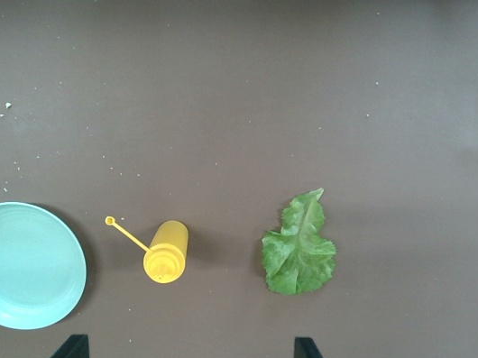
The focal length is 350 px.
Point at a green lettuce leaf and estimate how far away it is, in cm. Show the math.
Location: (298, 261)
Endpoints: (288, 205), (306, 291)
Span in pixels = sqrt((306 - 288)^2 + (291 - 205)^2) = 88 px
True span: about 13.8 cm
Distance = focal length * true span / span in pixels = 350 * 13.8 / 88 = 54.9 cm
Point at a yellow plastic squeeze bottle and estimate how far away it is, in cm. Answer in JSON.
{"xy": [164, 259], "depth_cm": 38.3}
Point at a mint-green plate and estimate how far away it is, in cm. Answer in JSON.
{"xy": [18, 261], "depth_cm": 53.4}
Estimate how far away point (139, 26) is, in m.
0.481
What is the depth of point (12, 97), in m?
0.496
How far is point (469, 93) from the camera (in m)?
0.502
